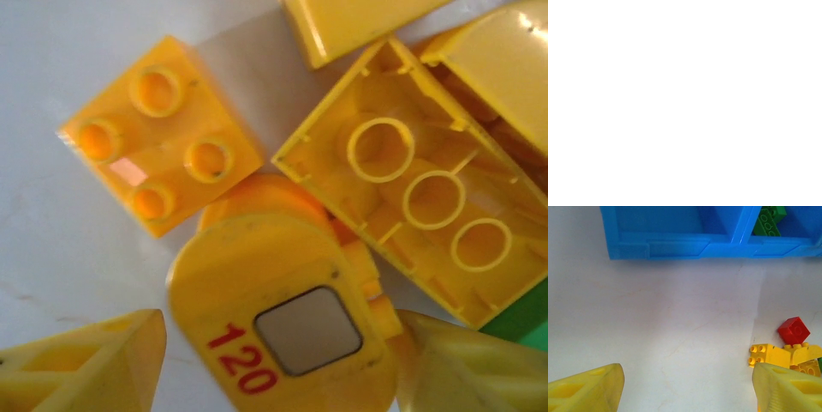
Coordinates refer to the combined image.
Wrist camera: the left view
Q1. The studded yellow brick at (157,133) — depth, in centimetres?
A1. Roughly 6.9 centimetres

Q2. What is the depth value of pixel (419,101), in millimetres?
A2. Roughly 67 millimetres

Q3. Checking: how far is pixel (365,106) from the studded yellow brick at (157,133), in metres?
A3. Roughly 0.043 metres

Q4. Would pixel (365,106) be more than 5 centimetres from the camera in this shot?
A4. Yes

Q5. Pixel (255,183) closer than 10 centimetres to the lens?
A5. Yes

